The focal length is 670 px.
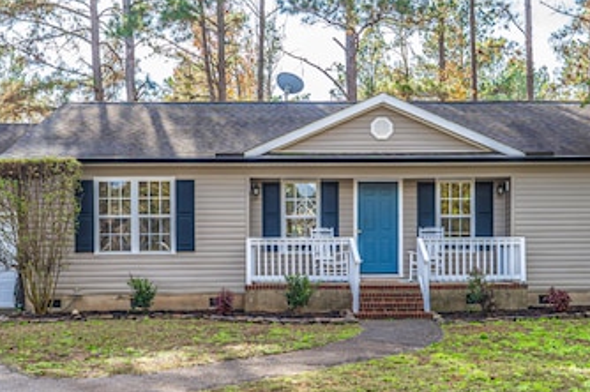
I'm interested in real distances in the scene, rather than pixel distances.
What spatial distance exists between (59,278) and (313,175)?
17.5ft

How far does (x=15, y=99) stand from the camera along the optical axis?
2281 centimetres

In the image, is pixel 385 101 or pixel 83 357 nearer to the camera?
pixel 83 357

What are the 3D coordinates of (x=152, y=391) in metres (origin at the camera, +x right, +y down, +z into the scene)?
(-1.37, 1.88, 6.38)

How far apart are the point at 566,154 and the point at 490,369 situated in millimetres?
7246

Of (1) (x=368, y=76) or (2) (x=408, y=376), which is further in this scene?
(1) (x=368, y=76)

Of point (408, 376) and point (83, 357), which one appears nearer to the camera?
point (408, 376)

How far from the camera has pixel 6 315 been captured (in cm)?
1277

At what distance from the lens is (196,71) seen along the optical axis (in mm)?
27532

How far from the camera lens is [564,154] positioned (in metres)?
13.1

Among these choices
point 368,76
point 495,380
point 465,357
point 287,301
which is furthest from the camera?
point 368,76

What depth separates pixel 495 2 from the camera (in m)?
24.1

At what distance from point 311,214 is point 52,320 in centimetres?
534

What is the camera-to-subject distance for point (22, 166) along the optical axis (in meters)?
11.9

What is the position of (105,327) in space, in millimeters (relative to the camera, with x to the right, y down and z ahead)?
(-3053, 2127, 10752)

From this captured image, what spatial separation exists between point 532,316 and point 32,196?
360 inches

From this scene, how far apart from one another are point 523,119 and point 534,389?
33.2 feet

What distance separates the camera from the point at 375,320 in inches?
453

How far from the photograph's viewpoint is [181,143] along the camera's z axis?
13.8 metres

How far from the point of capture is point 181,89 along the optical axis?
27.6 meters

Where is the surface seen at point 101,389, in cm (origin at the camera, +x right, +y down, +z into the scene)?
(-188, 189, 647)

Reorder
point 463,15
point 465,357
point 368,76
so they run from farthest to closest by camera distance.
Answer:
point 368,76 > point 463,15 > point 465,357

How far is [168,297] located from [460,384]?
7.75 meters
